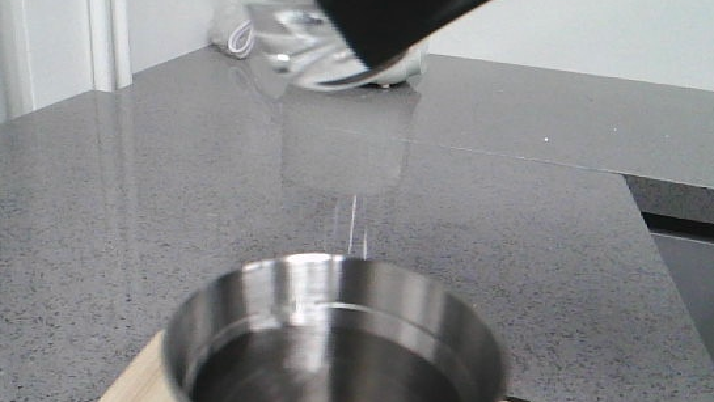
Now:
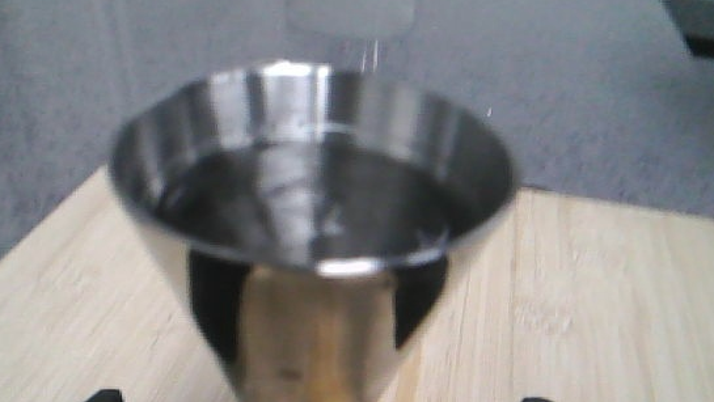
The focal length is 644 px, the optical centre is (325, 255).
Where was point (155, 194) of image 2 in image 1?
moved
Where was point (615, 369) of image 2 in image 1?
out of view
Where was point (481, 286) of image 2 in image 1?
out of view
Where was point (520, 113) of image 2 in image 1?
[502, 306]
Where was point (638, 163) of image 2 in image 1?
[612, 364]
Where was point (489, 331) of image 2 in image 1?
out of view
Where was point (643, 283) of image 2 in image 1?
out of view
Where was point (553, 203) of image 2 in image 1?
out of view
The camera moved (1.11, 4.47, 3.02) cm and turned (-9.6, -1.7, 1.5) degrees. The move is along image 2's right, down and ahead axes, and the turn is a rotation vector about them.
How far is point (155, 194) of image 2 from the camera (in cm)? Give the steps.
Match in image 1: it moved, so can't triangulate
Depth ≈ 10.8 cm
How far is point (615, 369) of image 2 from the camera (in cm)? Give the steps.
Match in image 1: out of view, so can't triangulate
Depth ≈ 20.5 cm
